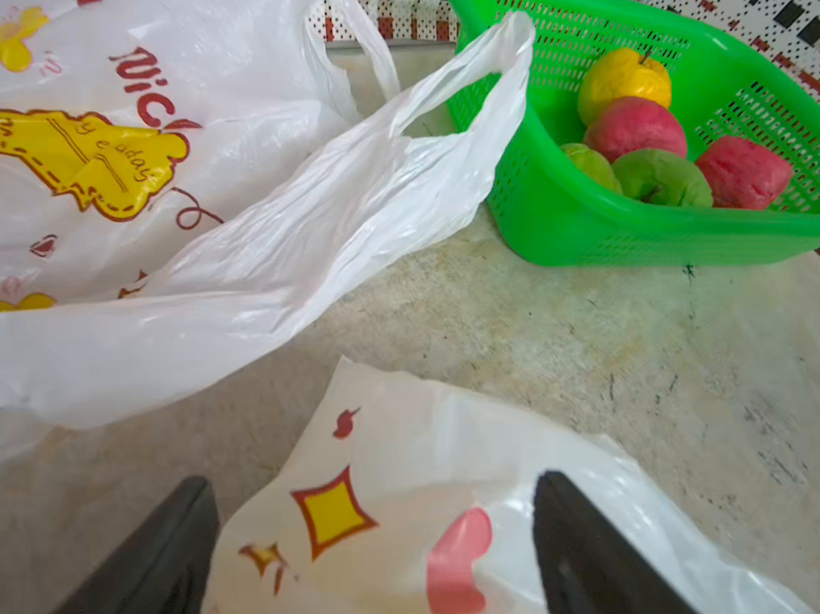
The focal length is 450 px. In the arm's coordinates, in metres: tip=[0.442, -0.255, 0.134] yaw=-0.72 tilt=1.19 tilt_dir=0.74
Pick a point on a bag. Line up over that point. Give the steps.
Bag: pixel (287, 260)
Spot straight below the gripper: (323, 538)
Error right in the picture: about -0.022 m
Error up in the picture: about 0.089 m
Picture right, in the arm's axes = (cos(yaw), sin(yaw)) = (cos(-0.72), sin(-0.72)) = (0.752, -0.659)
Picture up, in the arm's axes = (-sin(yaw), cos(yaw)) = (0.659, 0.752)
Move = error right * picture right + error up * picture up = -0.022 * (0.752, -0.659) + 0.089 * (0.659, 0.752) = (0.042, 0.081) m
New position = tip + move = (0.442, -0.255) + (0.042, 0.081) = (0.484, -0.174) m
Distance to move = sqrt(0.042^2 + 0.081^2) = 0.091 m
Lined up before the move (within 0.02 m)? 0.091 >= 0.02, so no
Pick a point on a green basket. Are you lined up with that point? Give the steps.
Green basket: pixel (565, 222)
Spot straight below the gripper: (323, 538)
Error right in the picture: about 0.143 m
Error up in the picture: about 0.167 m
Picture right, in the arm's axes = (cos(yaw), sin(yaw)) = (cos(-0.72), sin(-0.72)) = (0.752, -0.659)
Picture up, in the arm's axes = (-sin(yaw), cos(yaw)) = (0.659, 0.752)
Move = error right * picture right + error up * picture up = 0.143 * (0.752, -0.659) + 0.167 * (0.659, 0.752) = (0.218, 0.031) m
New position = tip + move = (0.442, -0.255) + (0.218, 0.031) = (0.660, -0.224) m
Distance to move = sqrt(0.218^2 + 0.031^2) = 0.220 m
Lined up (within 0.02 m)? 0.220 >= 0.02, so no
